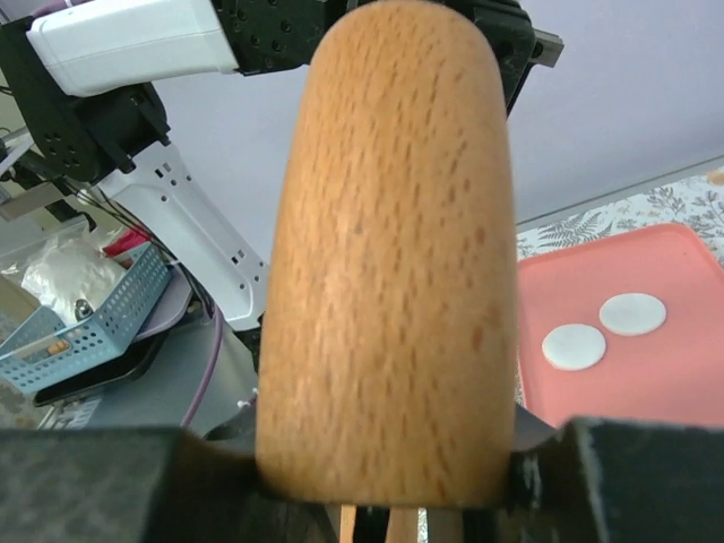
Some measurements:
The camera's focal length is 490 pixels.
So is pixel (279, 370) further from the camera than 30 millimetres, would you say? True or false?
true
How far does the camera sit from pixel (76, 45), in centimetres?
~34.9 centimetres
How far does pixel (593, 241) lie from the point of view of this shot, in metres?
~0.599 metres
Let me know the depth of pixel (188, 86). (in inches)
~28.1 inches
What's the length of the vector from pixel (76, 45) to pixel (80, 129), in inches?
~2.7 inches
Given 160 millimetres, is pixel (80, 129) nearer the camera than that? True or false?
false
